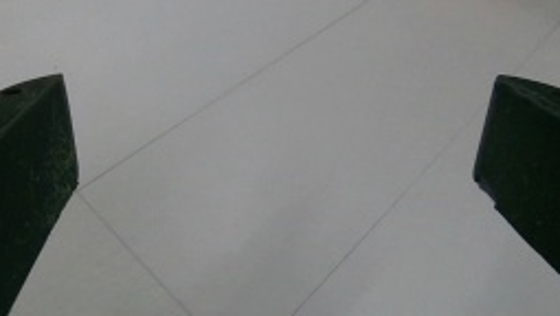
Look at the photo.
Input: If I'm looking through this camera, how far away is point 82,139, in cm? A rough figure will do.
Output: 20
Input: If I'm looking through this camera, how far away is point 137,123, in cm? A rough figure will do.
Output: 21
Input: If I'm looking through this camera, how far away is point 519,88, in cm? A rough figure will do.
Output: 9
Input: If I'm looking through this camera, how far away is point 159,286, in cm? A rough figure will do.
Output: 16
